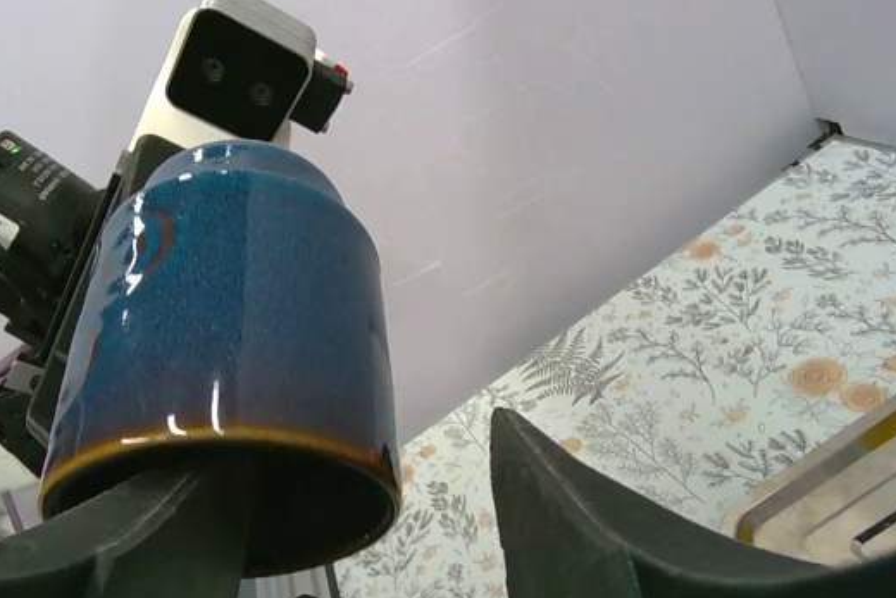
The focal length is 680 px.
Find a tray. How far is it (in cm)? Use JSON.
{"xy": [852, 502], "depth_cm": 45.5}
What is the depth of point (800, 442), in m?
0.508
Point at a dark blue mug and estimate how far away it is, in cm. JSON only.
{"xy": [231, 333], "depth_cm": 11.4}
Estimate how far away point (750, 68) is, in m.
0.739
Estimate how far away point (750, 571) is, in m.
0.063
